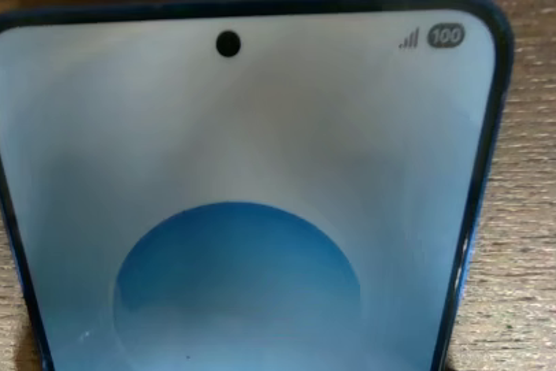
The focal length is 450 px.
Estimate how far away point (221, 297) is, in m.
0.081
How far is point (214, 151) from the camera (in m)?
0.070
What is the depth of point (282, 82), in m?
0.066
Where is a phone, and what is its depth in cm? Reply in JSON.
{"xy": [238, 144], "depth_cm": 7.0}
